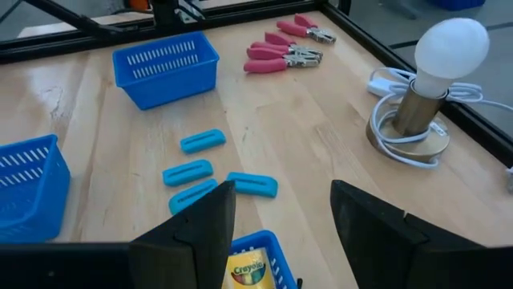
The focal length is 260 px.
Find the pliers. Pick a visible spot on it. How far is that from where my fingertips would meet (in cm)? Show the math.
Where the fingertips would meet: pixel (283, 190), depth ≈ 10.9 cm
Pliers: pixel (301, 28), depth ≈ 53.9 cm
Forward = object depth - fingertip depth = 53.9 - 10.9 = 43.0 cm
Right of the fingertips ≈ 8.1 cm
Down from the fingertips ≈ -26.2 cm
Distance = √(forward² + right² + down²) = √(43.0² + 8.1² + (-26.2)²) = 51.0 cm
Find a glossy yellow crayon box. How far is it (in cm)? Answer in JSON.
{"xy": [248, 268], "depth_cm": 19.8}
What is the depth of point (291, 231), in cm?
26.6
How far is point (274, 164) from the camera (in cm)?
32.4
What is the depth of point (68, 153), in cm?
35.5
